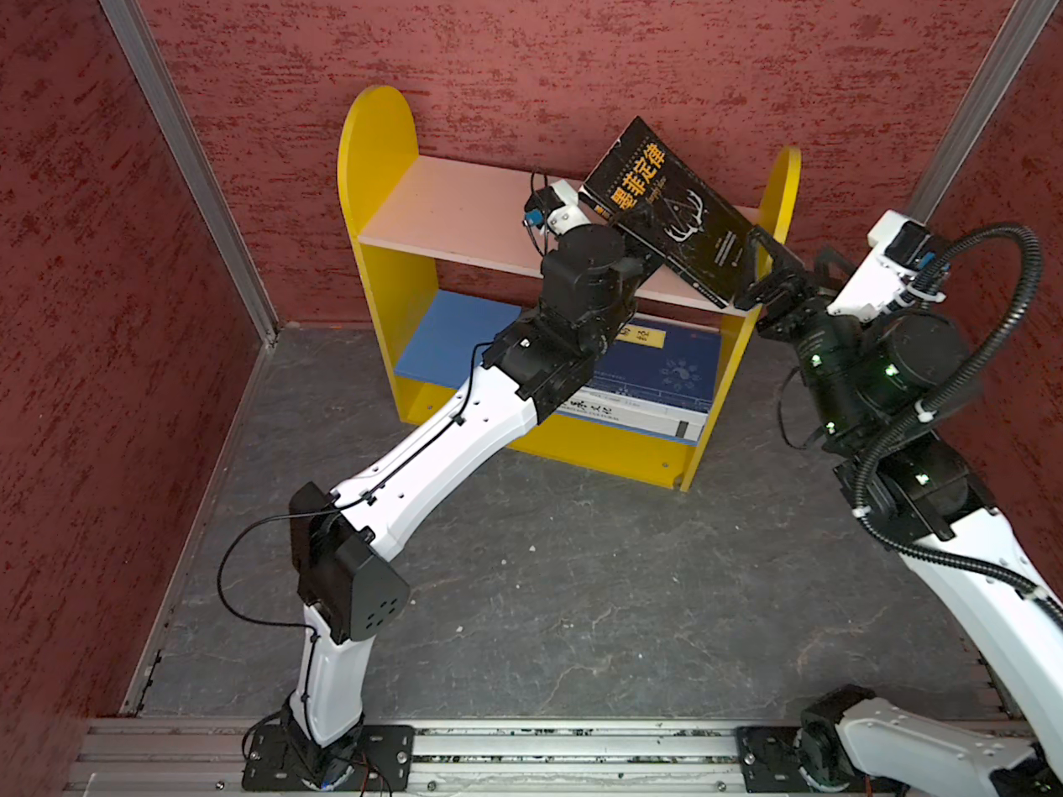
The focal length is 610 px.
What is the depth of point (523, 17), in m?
0.826
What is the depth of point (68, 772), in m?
0.737
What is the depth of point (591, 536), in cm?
95.3
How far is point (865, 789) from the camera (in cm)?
73.2
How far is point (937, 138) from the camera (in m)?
0.981
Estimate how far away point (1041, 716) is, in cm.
42.0
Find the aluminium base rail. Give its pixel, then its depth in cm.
(570, 788), 74.3 cm
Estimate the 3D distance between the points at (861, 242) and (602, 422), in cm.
63.6
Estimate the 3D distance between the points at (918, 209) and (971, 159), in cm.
10.4
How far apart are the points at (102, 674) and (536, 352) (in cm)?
73.7
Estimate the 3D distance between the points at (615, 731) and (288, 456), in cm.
67.1
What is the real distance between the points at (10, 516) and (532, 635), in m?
0.633
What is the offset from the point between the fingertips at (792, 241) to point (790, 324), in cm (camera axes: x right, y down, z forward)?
-2.4, 8.7, -5.2
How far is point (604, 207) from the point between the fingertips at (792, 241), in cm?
19.7
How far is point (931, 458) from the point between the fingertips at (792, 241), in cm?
24.0
